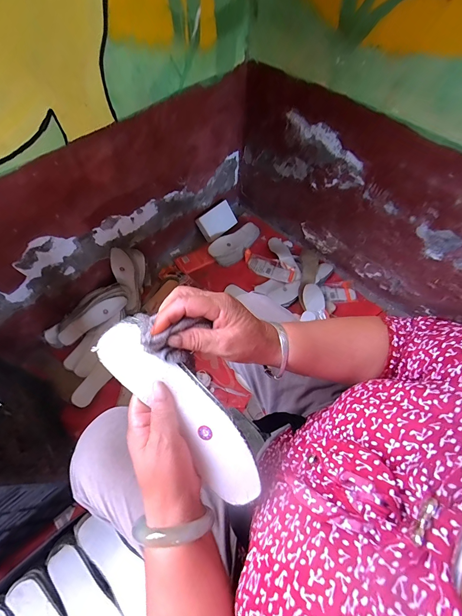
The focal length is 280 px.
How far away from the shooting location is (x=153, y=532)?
24.6 centimetres

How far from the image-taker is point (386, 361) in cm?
33.0

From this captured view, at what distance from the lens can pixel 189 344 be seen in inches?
10.69

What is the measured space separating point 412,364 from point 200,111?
879 mm

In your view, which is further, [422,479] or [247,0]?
[247,0]

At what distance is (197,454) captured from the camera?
11.24 inches

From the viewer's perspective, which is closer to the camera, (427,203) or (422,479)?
(422,479)

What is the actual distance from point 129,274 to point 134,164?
333mm

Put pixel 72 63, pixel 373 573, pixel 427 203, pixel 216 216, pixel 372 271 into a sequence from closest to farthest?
1. pixel 373 573
2. pixel 72 63
3. pixel 427 203
4. pixel 372 271
5. pixel 216 216

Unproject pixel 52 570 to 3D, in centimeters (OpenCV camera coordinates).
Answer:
(-32.1, 47.0, 50.7)

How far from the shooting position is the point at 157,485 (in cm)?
24.5

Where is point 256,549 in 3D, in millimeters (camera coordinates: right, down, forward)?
(23, 221, 259)

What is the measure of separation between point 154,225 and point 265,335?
80.4 centimetres

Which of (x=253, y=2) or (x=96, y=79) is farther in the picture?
(x=253, y=2)

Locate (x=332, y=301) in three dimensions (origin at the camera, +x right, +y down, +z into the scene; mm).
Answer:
(366, -25, 1027)

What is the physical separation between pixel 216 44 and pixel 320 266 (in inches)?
29.05

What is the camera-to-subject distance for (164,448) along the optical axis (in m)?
0.251

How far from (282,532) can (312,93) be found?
987 millimetres

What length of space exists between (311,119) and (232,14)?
1.109 feet

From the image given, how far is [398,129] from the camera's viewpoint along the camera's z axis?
69.7 cm

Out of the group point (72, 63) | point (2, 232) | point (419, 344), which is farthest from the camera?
point (2, 232)

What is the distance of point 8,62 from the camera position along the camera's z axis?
476mm

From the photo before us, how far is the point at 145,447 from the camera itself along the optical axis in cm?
25.5
